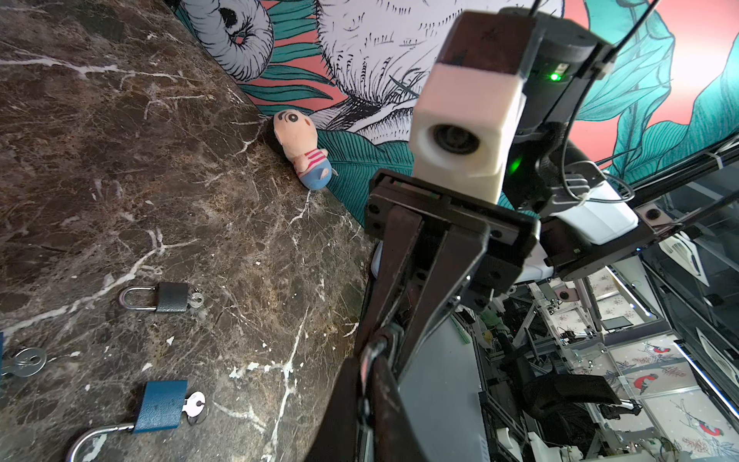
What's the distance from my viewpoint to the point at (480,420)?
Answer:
28.0 in
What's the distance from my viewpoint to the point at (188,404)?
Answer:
10.2 in
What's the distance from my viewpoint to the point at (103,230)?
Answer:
11.0 in
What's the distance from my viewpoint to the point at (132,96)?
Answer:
15.0 in
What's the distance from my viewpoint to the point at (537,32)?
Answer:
3.5 in
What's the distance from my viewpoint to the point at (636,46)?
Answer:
19.4 in
